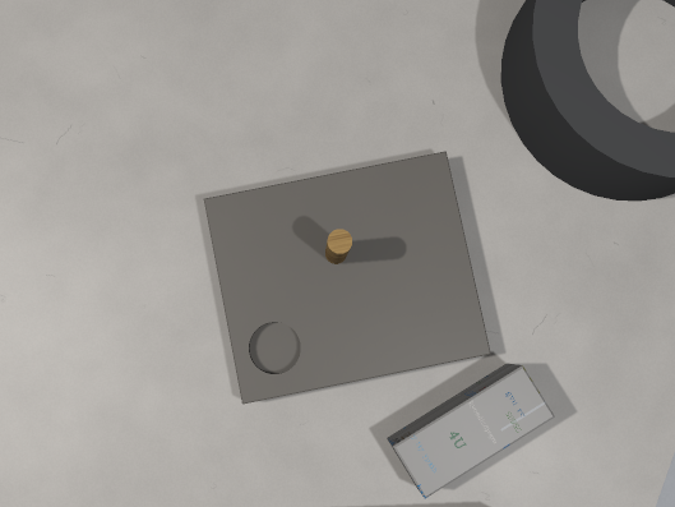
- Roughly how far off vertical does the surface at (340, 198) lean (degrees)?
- 90 deg
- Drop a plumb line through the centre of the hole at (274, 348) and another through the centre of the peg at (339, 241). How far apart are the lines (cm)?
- 4.5 centimeters
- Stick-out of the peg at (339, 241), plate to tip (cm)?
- 3.9 centimeters
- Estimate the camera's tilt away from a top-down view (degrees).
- 7 deg
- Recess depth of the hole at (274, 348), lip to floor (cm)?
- 0.5 centimeters
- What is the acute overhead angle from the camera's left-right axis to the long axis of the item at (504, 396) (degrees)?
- 32 deg
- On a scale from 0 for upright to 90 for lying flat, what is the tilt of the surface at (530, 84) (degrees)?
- 0 deg
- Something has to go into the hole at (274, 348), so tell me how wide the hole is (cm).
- 2.1 centimeters
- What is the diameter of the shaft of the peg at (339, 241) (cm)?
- 0.9 centimeters
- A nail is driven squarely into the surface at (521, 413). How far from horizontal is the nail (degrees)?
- 90 deg
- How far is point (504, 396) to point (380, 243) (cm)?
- 7.6 centimeters
